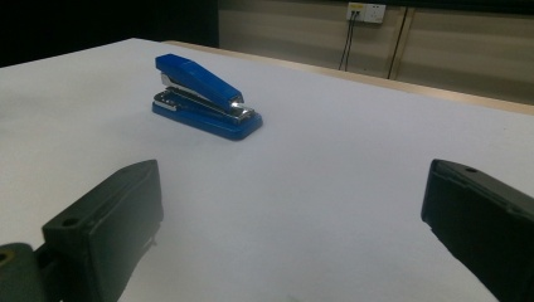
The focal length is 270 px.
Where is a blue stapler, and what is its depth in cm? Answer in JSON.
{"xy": [199, 101], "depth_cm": 29.4}
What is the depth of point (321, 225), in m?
0.185
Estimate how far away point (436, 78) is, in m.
1.311
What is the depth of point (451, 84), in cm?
129.4
